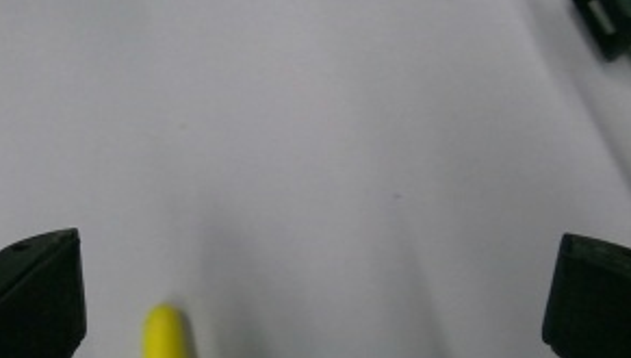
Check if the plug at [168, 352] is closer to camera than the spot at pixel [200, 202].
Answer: yep
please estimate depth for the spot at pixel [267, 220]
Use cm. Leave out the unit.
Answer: 14.3
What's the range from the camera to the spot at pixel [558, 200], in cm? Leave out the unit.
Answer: 14.5
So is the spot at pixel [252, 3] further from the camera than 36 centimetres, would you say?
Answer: nope
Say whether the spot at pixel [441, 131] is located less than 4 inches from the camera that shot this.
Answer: nope
